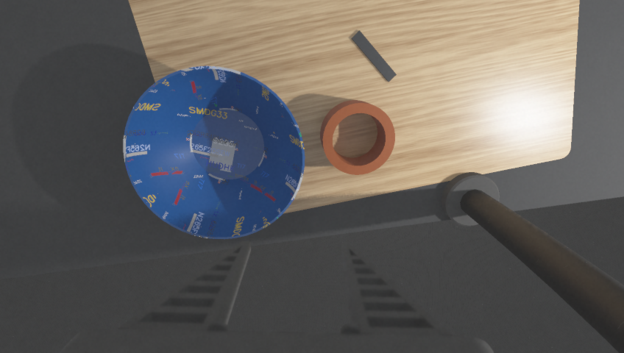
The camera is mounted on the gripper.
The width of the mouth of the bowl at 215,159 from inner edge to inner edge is 9 inches.
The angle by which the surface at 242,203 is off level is 53°.
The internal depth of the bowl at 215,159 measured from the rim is 3 inches.
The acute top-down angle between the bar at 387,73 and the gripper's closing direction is 45°.
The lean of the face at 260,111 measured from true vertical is 39°.
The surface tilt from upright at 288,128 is 30°.
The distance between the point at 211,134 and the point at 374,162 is 10 inches.
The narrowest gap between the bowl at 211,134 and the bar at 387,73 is 6 inches.
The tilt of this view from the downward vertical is 18°.
